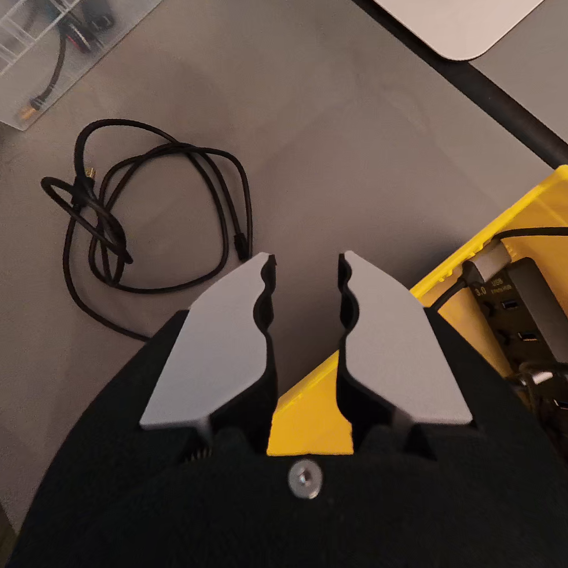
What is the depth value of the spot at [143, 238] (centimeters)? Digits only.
30.9
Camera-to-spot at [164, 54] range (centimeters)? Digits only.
32.3
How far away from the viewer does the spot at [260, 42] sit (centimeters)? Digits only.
29.6
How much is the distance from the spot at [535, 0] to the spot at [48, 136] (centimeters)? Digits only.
50.3
